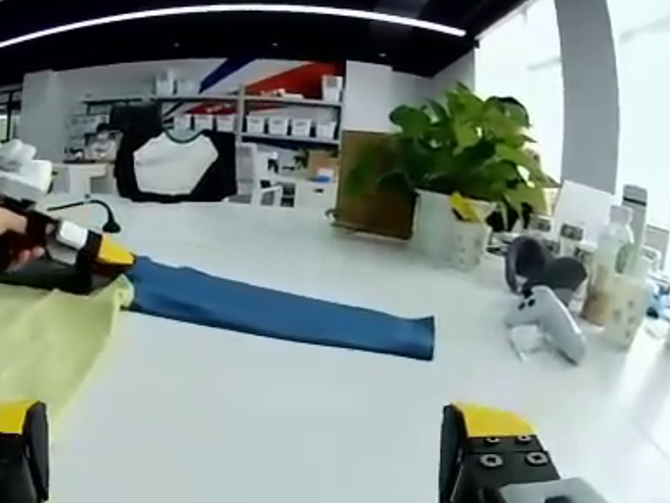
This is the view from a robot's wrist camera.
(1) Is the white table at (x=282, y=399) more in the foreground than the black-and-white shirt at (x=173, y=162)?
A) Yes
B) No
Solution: A
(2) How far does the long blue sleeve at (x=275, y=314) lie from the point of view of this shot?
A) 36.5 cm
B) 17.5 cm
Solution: A
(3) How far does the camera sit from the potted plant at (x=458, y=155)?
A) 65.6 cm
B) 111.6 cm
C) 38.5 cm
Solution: A
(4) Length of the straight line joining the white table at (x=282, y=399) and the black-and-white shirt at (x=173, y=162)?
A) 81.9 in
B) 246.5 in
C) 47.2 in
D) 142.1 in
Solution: C
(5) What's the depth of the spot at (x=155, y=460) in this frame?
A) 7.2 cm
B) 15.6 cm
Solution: B
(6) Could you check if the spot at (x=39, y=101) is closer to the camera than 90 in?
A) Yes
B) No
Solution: B
